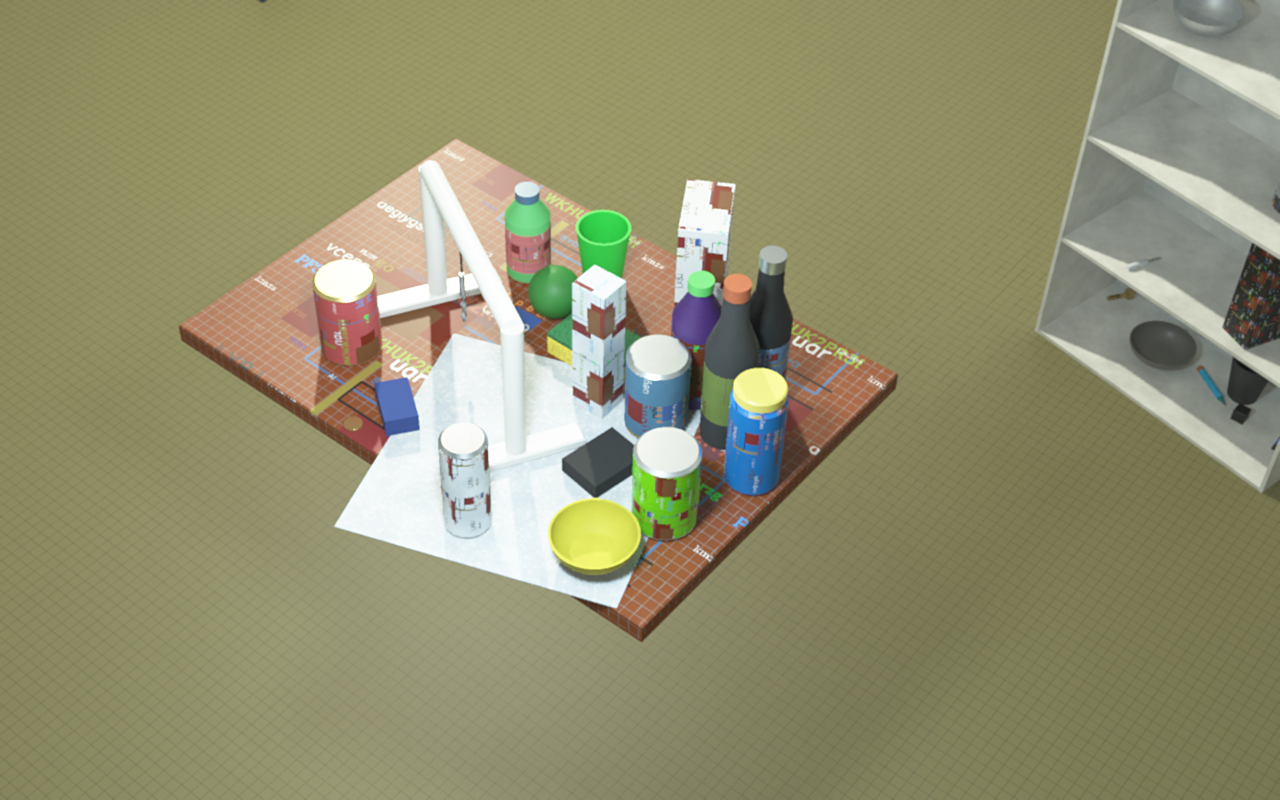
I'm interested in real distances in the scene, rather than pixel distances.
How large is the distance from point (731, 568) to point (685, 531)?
43.86 inches

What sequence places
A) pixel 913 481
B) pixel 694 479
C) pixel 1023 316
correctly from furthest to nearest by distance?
pixel 1023 316
pixel 913 481
pixel 694 479

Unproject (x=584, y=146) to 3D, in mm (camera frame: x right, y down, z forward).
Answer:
(-122, -556, 3874)

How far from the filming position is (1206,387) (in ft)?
11.087

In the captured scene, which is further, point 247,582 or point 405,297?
point 247,582

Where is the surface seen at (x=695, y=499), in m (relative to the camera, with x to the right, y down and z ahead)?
(0.060, 0.108, 1.921)

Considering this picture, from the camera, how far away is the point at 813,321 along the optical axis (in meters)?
3.492

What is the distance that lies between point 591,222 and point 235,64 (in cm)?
211.0

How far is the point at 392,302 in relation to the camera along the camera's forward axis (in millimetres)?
2191

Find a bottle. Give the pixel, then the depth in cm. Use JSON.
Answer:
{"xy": [726, 359], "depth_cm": 194.8}

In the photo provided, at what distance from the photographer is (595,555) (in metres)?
1.923

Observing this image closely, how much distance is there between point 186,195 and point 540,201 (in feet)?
5.738

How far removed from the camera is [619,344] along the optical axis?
202.2 centimetres

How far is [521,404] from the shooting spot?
1.959 meters

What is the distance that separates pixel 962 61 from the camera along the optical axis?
4.145 m

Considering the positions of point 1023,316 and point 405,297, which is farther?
point 1023,316

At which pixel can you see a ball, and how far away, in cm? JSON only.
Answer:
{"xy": [552, 291], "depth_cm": 215.0}

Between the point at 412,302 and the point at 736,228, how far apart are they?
1591 mm

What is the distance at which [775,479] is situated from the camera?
1.992 m
